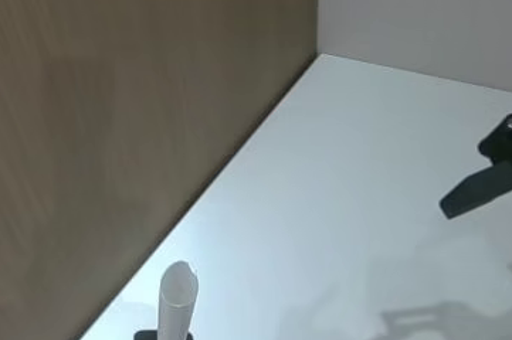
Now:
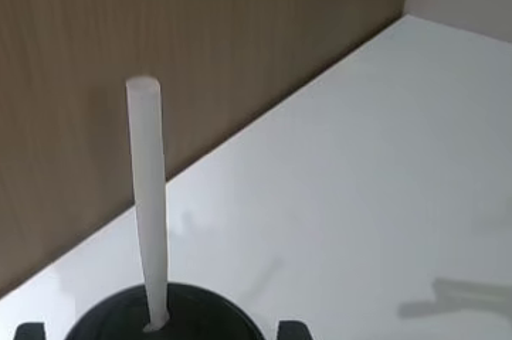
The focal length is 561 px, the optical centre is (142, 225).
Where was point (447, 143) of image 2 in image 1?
[375, 179]
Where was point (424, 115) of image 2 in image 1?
[352, 154]
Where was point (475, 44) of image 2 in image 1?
[384, 72]
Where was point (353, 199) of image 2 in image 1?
[306, 250]
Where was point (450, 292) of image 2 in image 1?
[396, 321]
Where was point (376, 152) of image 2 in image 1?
[317, 201]
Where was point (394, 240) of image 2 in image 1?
[345, 282]
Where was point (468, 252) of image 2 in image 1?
[406, 280]
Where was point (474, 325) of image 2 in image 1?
out of view
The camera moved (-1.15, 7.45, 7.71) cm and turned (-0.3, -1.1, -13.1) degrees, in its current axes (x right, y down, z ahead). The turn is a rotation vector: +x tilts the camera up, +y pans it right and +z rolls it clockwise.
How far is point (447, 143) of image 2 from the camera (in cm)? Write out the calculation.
Same point in image 1: (375, 179)
Lens distortion: small
Without the rotation = (375, 179) rotated by (0.3, 1.1, 13.1) degrees = (392, 231)
Shift in y = 231 − 143 = 88 px
Pixels from centre = 231 − 225 = 6 px
Depth = (focal length × move down − pixels from centre × move ahead) ÷ shift = (561 × 7.45 − 6 × 7.71) ÷ 88 = (4179.45 − 46.26) ÷ 88 = 4133.19 ÷ 88 = 47.0 cm
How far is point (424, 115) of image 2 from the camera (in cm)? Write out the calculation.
Same point in image 1: (352, 154)
Lens distortion: small
Without the rotation = (352, 154) rotated by (0.3, 1.1, 13.1) degrees = (375, 202)
Shift in y = 202 − 115 = 87 px
Pixels from centre = 202 − 225 = -23 px
Depth = (focal length × move down − pixels from centre × move ahead) ÷ shift = (561 × 7.45 − (-23) × 7.71) ÷ 87 = (4179.45 − (-177.33)) ÷ 87 = 4356.78 ÷ 87 = 50.1 cm
